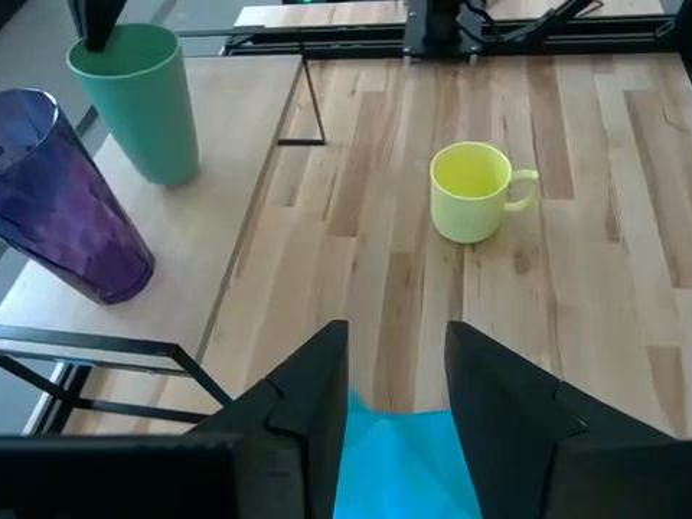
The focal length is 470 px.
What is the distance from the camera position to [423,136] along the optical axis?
2.199 feet

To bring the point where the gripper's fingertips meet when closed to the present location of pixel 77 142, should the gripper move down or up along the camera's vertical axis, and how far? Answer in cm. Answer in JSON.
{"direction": "up", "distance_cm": 9.7}

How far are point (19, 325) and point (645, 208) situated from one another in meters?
0.662

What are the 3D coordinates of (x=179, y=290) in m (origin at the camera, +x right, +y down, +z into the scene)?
(-0.137, 0.026, 0.390)

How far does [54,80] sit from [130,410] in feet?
9.400

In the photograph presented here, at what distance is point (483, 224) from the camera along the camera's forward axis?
1.691 ft

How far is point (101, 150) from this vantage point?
1.677 ft

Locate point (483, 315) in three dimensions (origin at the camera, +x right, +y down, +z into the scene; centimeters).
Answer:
(14.9, 6.0, 49.9)

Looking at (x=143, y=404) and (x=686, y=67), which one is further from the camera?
(x=686, y=67)

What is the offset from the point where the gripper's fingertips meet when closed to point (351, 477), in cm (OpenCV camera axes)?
(-0.9, 16.5, 28.4)

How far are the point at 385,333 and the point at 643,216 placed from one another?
34.0cm

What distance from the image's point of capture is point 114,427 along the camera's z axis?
0.484 m

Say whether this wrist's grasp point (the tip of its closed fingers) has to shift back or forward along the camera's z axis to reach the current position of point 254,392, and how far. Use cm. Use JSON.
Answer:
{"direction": "back", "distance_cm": 3.8}

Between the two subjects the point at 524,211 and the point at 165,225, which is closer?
the point at 165,225

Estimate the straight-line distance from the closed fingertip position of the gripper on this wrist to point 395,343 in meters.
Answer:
0.393

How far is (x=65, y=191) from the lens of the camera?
11.97 inches

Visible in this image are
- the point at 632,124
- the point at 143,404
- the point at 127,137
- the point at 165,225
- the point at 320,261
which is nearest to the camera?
the point at 127,137

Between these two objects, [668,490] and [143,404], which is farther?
[143,404]

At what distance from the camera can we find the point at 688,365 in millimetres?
437

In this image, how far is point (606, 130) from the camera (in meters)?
0.629

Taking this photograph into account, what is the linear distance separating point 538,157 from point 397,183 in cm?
19.3

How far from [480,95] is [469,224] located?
0.962 feet

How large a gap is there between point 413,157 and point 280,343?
0.316 meters

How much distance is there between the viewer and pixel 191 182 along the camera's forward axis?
0.463 meters

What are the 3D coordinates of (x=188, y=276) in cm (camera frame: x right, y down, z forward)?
(-13.2, 1.4, 39.8)

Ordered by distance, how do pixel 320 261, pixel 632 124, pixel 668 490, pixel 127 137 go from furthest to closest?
1. pixel 632 124
2. pixel 320 261
3. pixel 127 137
4. pixel 668 490

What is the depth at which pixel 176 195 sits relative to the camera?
455mm
